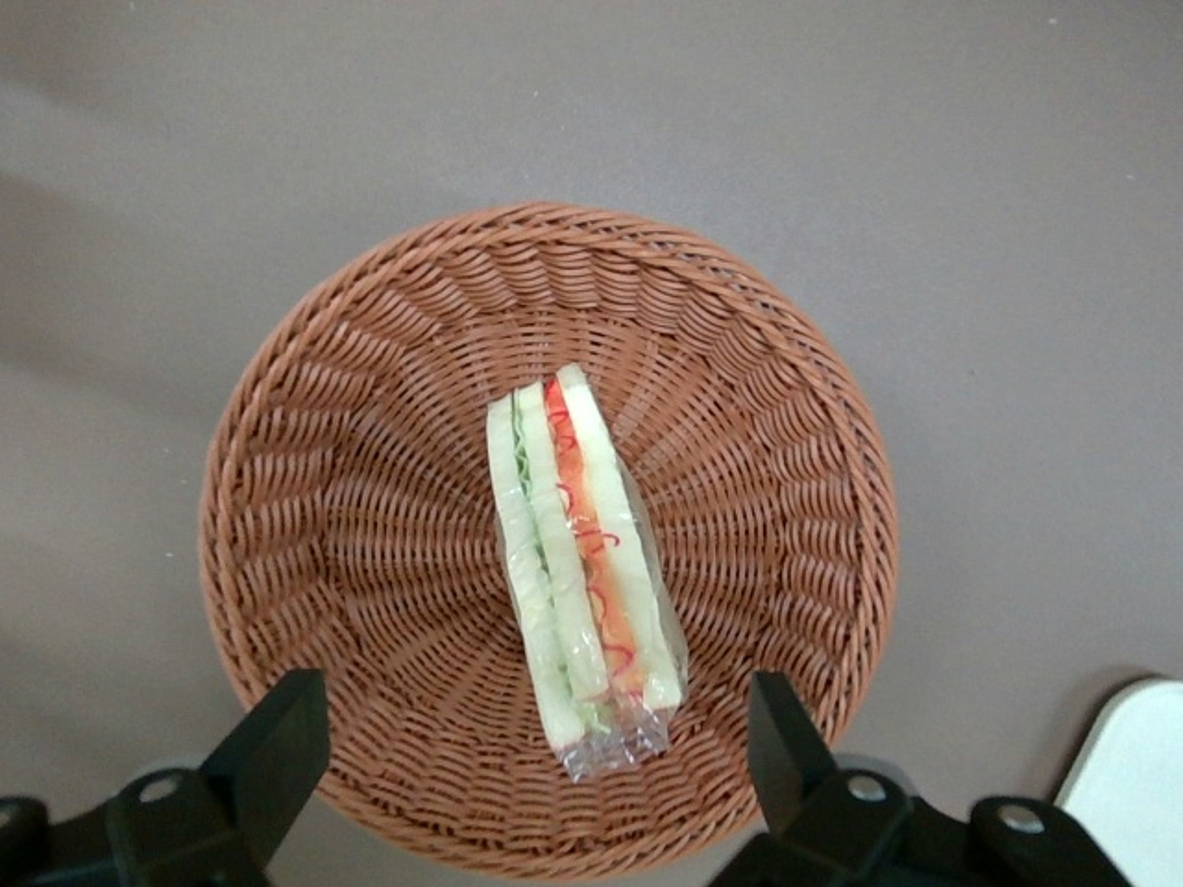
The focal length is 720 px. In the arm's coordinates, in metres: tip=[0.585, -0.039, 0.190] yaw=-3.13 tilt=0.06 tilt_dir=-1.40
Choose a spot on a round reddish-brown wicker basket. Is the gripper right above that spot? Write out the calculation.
Round reddish-brown wicker basket: at (353, 427)
Spot straight below the gripper: (561, 580)
Error right in the picture ≈ -0.101 m
Error up in the picture ≈ 0.046 m
Picture right, in the arm's axes = (cos(yaw), sin(yaw)) = (cos(-3.13), sin(-3.13)) = (-1.000, -0.012)
Picture up, in the arm's axes = (-sin(yaw), cos(yaw)) = (0.012, -1.000)
Move = error right × picture right + error up × picture up = -0.101 × (-1.000, -0.012) + 0.046 × (0.012, -1.000) = (0.102, -0.045) m
New position = tip + move = (0.585, -0.039) + (0.102, -0.045) = (0.687, -0.084) m
Distance to move = √(0.102² + (-0.045)²) = 0.111 m
Lined up (within 0.02 m)? 0.111 ≥ 0.02, so no
